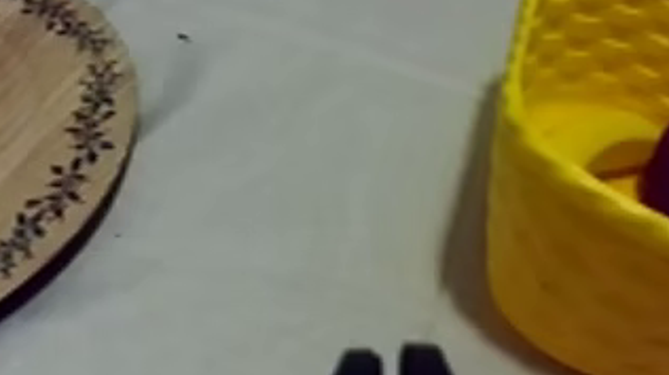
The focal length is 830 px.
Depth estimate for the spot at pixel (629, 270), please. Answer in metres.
0.27 metres
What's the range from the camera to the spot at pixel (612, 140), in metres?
0.43 metres
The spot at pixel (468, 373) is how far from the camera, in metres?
0.32 metres
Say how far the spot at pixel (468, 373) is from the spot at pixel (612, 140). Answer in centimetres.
18 centimetres
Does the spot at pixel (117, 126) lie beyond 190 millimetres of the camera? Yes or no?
yes
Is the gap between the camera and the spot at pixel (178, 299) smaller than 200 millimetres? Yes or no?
no
